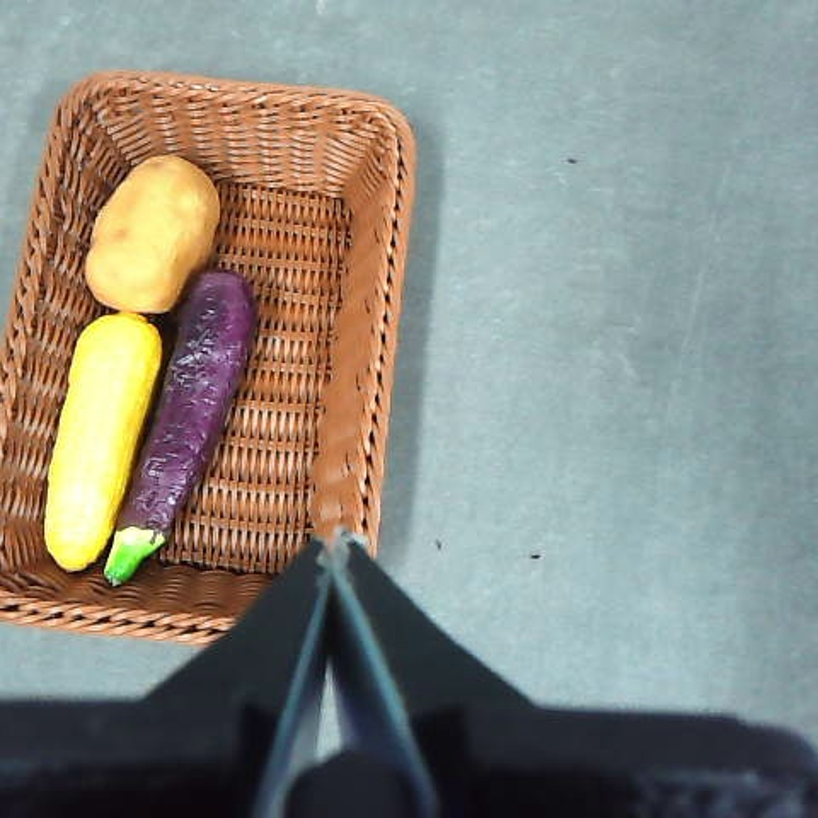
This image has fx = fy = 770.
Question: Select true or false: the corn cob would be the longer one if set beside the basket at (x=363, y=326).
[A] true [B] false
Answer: [B]

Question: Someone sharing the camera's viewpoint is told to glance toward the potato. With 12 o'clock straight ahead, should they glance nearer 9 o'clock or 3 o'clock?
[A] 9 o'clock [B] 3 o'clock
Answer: [A]

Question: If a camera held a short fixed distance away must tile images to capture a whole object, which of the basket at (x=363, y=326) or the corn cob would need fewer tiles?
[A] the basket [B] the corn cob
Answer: [B]

